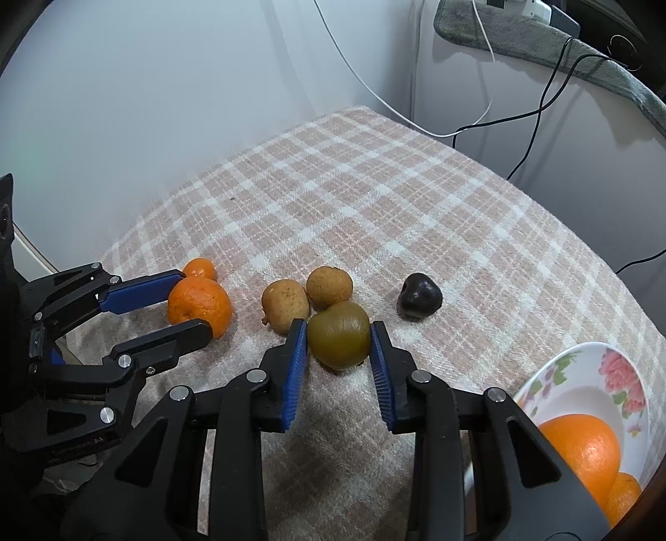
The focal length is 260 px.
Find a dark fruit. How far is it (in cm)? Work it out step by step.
Location: (419, 299)
Endpoints: (416, 317), (425, 274)
Size in pixels = √((425 - 416)² + (317 - 274)²) = 44 px
Physical size ≈ 2.4 cm
Distance from the camera = focal length × physical size / size in pixels = 260 × 2.4 / 44 = 14.2 cm
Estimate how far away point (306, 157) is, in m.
0.245
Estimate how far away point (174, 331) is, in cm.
10.0
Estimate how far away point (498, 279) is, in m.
0.151
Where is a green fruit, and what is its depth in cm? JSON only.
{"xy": [338, 333], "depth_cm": 11.5}
